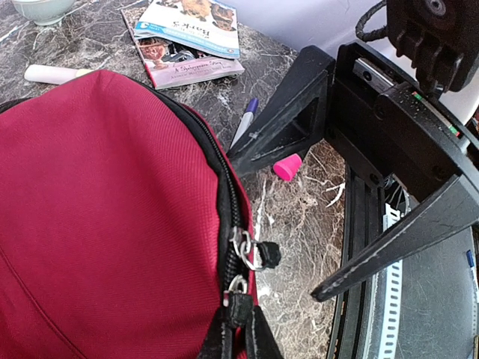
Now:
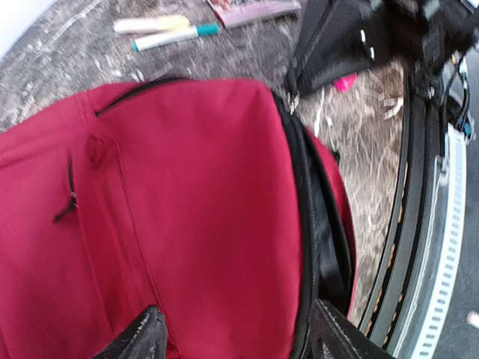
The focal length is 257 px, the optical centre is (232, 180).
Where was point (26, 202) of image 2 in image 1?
out of view
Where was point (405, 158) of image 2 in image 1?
[346, 250]
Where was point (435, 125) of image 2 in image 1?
[374, 205]
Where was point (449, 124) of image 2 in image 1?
[386, 204]
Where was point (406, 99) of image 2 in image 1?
[348, 180]
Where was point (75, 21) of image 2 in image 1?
out of view
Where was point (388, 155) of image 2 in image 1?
[330, 249]
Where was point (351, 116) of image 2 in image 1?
[293, 208]
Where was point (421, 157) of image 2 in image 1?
[362, 244]
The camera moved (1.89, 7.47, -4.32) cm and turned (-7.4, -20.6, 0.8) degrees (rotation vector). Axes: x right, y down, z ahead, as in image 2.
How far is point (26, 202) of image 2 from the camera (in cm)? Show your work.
Match in image 1: out of view, so can't triangulate
Depth by eye ≈ 20.8 cm
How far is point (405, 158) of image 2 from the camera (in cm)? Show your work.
Match in image 1: (346, 250)
Lens distortion: too large to triangulate
Depth by eye ≈ 27.0 cm
